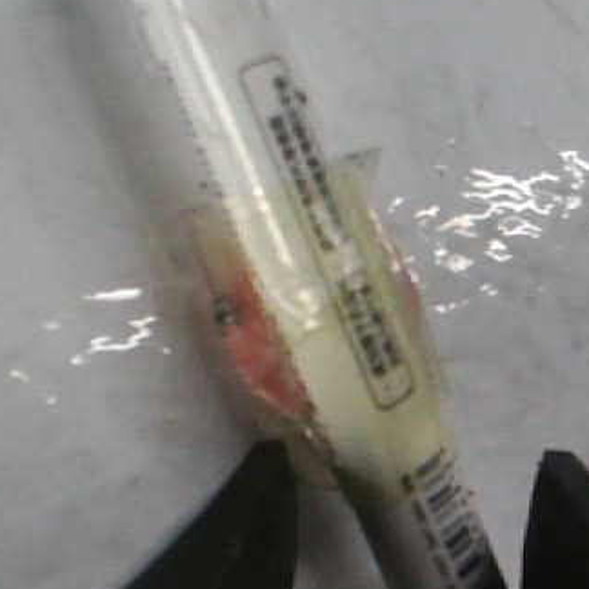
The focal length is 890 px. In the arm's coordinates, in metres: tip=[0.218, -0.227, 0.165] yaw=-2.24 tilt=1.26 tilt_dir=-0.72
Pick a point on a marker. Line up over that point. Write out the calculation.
Marker: at (328, 279)
Where the gripper would land: (408, 515)
Offset right in the image ≈ -0.016 m
Offset up in the image ≈ 0.009 m
Image right, in the arm's axes = (cos(yaw), sin(yaw)) = (cos(-2.24), sin(-2.24)) = (-0.620, -0.784)
Image up, in the arm's axes = (-sin(yaw), cos(yaw)) = (0.784, -0.620)
Move = offset right × image right + offset up × image up = -0.016 × (-0.620, -0.784) + 0.009 × (0.784, -0.620) = (0.017, 0.007) m
Target = tip + move = (0.218, -0.227) + (0.017, 0.007) = (0.235, -0.220) m
Distance to move = √(0.017² + 0.007²) = 0.018 m
Lined up already (within 0.02 m)? 0.018 < 0.02, so yes
